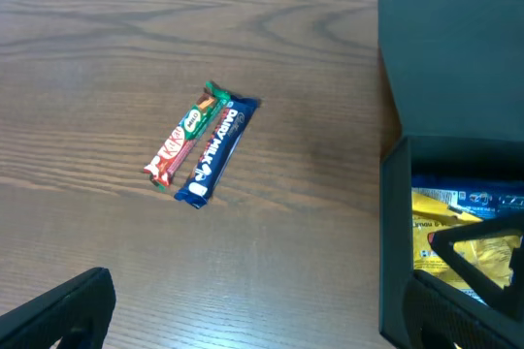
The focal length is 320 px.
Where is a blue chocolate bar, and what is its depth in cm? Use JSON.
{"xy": [195, 192], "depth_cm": 35.3}
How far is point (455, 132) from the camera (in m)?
0.278
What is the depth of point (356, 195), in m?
0.351
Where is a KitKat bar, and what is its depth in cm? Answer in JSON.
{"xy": [188, 131], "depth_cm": 37.5}
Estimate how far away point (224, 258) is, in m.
0.349
